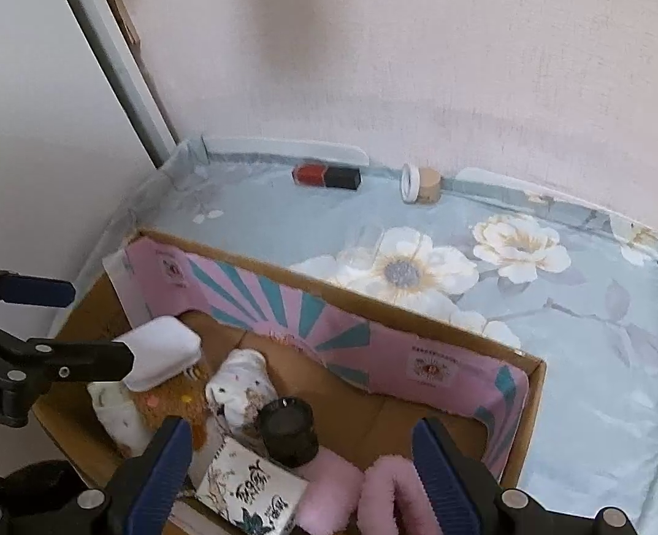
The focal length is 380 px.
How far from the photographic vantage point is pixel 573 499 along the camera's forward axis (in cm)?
18.7

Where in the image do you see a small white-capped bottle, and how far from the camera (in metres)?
[419,183], 0.386 metres

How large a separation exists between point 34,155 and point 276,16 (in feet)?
1.013

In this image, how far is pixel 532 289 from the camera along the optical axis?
1.002 ft

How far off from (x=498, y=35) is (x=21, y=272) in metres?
0.542

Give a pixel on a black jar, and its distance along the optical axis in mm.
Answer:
(286,428), 210 mm

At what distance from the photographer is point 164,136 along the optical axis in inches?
19.82

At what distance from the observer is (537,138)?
1.011 feet

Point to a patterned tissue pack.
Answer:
(253, 490)

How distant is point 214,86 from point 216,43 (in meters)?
0.066

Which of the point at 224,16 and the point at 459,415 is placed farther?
the point at 224,16

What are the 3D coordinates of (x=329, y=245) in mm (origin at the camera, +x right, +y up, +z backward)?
(0, 22, -379)

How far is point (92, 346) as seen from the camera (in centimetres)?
14.0

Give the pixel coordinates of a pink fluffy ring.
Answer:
(394,510)

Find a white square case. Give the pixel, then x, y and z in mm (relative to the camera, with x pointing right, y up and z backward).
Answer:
[161, 348], at (-107, -50, -221)

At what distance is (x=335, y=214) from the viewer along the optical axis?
16.07 inches

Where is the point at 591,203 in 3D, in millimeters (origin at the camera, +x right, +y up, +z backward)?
(270, 76, -318)

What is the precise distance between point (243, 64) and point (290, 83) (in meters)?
0.062

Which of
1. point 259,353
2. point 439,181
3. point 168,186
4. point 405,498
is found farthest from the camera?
point 168,186

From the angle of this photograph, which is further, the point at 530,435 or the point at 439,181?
the point at 439,181

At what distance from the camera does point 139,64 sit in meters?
0.435

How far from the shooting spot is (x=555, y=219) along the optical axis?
349mm
